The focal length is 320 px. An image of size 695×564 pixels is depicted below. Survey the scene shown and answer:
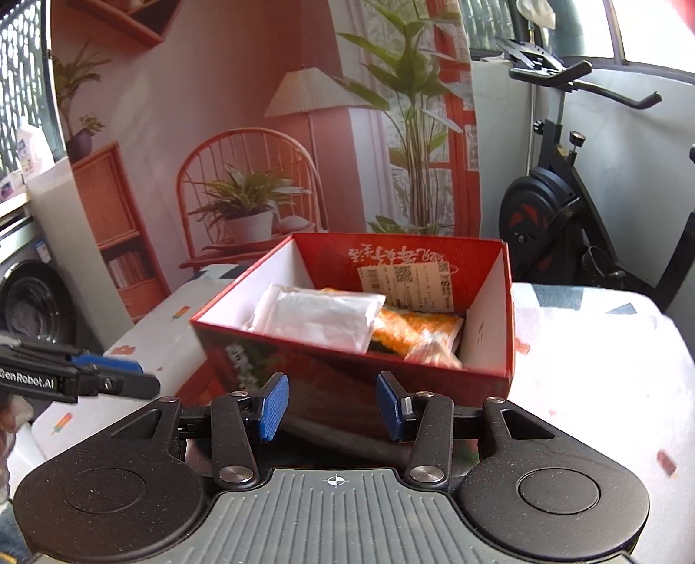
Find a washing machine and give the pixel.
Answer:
[26,300]

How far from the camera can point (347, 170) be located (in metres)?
0.86

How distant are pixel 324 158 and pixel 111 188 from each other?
0.65m

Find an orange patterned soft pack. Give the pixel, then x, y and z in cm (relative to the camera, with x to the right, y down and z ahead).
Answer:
(417, 330), at (10.1, 3.2, 37.5)

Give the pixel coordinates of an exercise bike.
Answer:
(560,208)

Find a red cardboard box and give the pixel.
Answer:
[330, 373]

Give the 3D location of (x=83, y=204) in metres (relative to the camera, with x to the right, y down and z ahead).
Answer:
(-0.788, -0.314, 0.770)

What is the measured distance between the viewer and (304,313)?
35.4 centimetres

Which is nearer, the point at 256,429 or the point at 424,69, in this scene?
the point at 256,429

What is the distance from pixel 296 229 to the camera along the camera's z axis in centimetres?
94.0

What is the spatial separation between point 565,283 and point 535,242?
0.640ft

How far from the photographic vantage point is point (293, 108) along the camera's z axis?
29.52 inches

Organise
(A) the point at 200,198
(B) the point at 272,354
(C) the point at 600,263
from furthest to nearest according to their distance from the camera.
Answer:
1. (A) the point at 200,198
2. (C) the point at 600,263
3. (B) the point at 272,354

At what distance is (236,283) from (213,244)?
611 mm

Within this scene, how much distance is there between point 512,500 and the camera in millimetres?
45

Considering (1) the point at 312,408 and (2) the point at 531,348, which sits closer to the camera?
(1) the point at 312,408

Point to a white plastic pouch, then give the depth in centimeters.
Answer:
(322, 317), 34.5 centimeters

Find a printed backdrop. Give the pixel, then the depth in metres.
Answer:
[261,152], 0.804 metres

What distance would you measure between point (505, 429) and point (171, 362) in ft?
1.68

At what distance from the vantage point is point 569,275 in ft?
2.88

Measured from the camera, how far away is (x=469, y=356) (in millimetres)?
321

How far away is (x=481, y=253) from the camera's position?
0.38m

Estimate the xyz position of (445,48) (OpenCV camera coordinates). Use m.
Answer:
(0.326, -0.731, 0.674)
